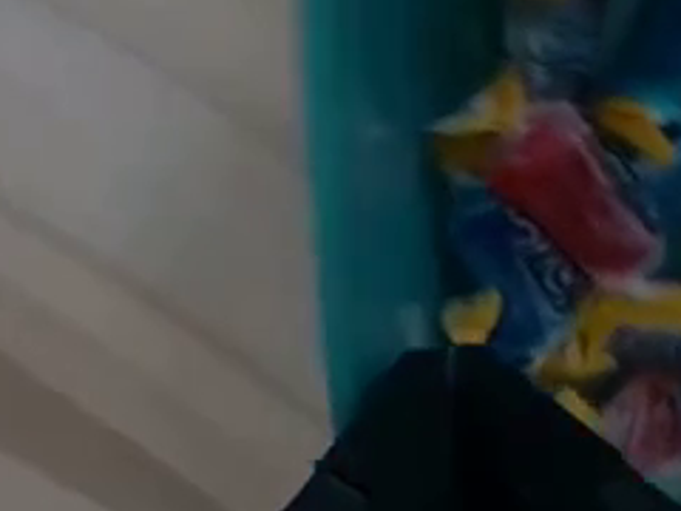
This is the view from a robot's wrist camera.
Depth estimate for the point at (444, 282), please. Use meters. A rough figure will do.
around 0.17 meters
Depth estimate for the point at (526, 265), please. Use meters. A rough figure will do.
around 0.16 meters
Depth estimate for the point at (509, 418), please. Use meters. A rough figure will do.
around 0.08 meters
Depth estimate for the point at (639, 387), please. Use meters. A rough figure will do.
around 0.17 meters
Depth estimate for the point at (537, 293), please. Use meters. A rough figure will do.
around 0.16 meters
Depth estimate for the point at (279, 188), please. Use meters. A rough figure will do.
around 0.17 meters
